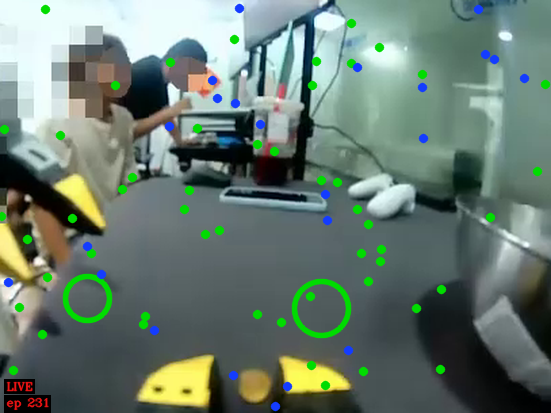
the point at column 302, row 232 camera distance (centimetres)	34.0
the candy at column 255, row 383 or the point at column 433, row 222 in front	candy at column 255, row 383
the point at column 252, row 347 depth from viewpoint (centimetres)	14.5
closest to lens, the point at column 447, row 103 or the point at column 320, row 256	point at column 320, row 256
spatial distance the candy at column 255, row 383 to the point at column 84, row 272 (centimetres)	17.3
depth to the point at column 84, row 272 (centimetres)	19.3
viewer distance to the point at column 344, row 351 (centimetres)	14.7
